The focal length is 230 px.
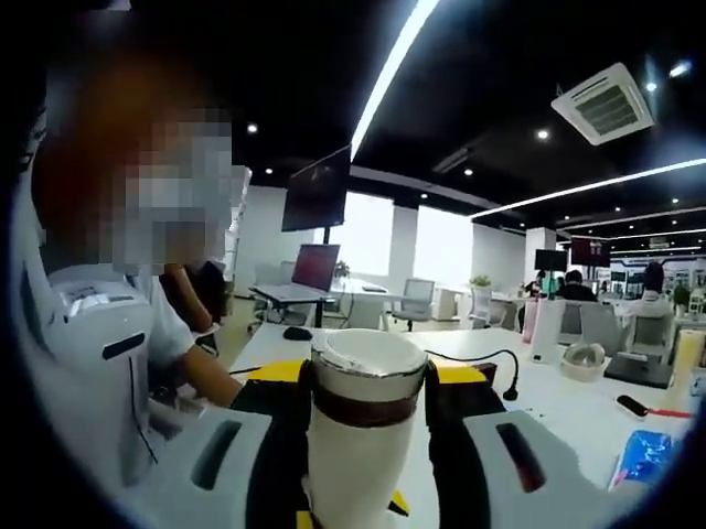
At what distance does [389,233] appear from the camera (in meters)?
5.148

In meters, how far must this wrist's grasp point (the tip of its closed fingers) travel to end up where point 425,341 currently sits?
0.801

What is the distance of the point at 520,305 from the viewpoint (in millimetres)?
3203

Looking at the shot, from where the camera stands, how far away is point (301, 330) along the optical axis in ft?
2.439

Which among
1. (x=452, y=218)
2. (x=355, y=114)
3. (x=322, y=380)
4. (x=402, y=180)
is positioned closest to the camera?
(x=322, y=380)

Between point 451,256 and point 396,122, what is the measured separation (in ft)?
11.995

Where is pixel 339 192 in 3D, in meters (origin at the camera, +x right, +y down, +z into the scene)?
(-0.108, -0.268, 0.939)

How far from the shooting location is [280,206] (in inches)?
174.22

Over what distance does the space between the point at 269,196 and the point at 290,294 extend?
13.189 feet

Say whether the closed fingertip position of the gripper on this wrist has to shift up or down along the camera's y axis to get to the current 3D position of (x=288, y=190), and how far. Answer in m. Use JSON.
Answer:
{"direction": "up", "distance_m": 0.468}

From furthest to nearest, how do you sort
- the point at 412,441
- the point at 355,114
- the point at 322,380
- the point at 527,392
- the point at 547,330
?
the point at 355,114
the point at 547,330
the point at 527,392
the point at 412,441
the point at 322,380

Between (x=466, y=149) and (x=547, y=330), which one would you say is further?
(x=466, y=149)

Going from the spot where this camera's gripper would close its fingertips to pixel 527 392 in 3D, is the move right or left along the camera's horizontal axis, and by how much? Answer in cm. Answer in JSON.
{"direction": "right", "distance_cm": 37.4}

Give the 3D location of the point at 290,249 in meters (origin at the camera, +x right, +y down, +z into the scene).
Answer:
(-1.461, -0.139, 4.406)

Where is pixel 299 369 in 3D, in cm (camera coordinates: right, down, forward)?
(-2.9, 4.9, 9.0)

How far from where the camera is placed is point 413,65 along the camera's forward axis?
67.23 inches

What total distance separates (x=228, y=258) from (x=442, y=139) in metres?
3.698

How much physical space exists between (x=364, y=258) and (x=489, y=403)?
15.947 feet

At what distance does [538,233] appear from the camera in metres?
4.988

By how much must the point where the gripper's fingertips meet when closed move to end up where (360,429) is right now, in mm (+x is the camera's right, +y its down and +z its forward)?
(-14, 20, -47)

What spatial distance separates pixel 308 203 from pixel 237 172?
2429 millimetres

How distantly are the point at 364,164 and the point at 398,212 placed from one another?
150.6cm

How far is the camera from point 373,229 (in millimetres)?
5042

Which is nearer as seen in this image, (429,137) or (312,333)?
(312,333)

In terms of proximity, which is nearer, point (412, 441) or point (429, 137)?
point (412, 441)

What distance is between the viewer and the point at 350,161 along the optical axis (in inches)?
36.56

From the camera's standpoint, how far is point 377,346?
10.5cm
